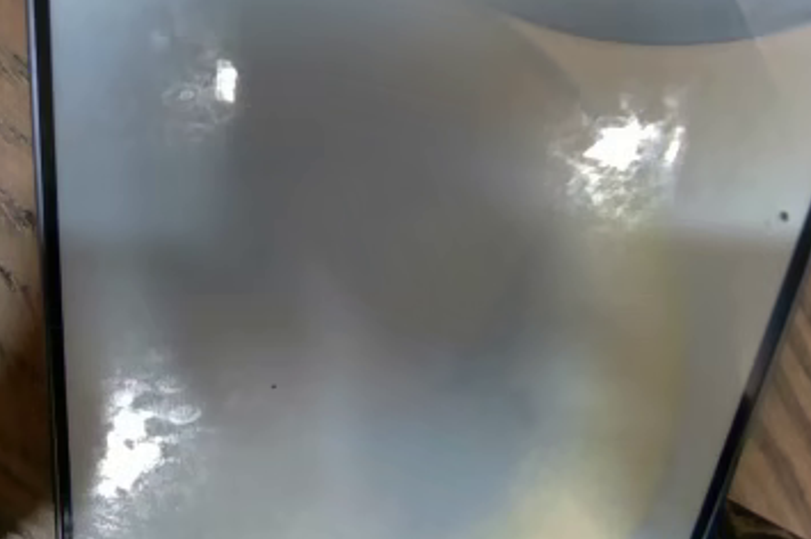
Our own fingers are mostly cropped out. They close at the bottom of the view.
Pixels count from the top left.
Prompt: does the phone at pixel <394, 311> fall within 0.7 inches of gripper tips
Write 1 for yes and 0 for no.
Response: 0

